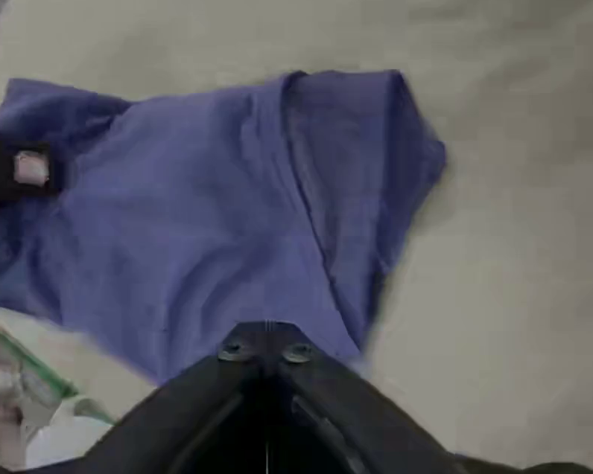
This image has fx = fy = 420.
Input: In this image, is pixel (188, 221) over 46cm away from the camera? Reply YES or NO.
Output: NO.
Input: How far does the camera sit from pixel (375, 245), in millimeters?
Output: Approximately 226mm.
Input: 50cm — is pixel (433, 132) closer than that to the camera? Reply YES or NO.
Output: YES.
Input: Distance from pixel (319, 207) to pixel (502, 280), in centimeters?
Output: Approximately 10.6cm.
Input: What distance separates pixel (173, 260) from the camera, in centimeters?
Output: Approximately 26.7cm.
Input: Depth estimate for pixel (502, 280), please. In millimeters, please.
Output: Approximately 200mm.
